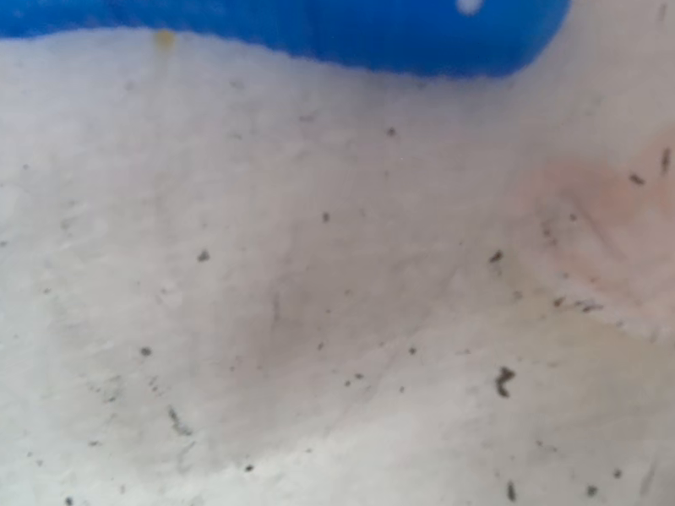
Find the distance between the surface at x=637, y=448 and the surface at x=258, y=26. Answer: Approximately 9.3cm
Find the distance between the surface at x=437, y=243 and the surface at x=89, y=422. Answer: Approximately 8.2cm
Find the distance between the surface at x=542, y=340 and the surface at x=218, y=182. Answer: Approximately 6.5cm
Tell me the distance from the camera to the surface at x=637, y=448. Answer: Approximately 9.7cm
